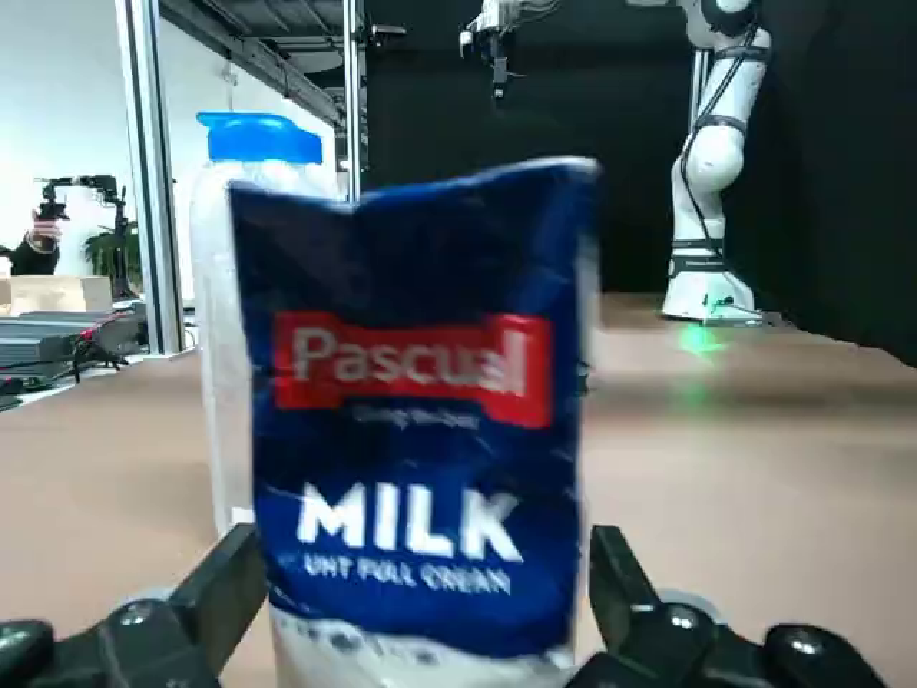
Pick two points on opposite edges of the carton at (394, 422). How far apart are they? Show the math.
Actual span ~ 6.8 cm
Endpoints: (251, 422), (579, 422)
Span in pixels = 579 - 251 = 328 px
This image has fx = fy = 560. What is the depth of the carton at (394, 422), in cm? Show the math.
Distance from the camera = focal length * actual span / span in pixels = 560 * 6.8 / 328 = 11.6 cm
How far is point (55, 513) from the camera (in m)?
0.382
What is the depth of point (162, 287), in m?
0.838
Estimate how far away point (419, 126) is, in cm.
173.8
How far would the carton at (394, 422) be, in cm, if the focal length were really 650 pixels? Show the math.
Distance from the camera = focal length * actual span / span in pixels = 650 * 6.8 / 328 = 13.5 cm
